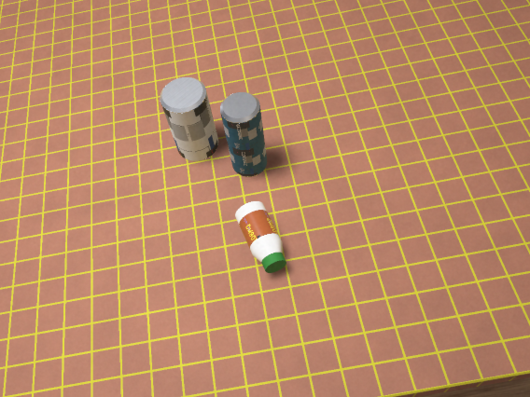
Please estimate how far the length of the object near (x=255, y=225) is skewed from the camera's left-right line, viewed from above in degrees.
67°
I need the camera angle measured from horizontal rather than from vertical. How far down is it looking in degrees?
58°
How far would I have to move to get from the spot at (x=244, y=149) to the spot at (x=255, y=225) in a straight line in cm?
10.8 centimetres
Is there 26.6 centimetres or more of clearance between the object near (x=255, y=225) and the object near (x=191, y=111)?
Nope
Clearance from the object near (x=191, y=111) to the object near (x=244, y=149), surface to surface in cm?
3.2 centimetres
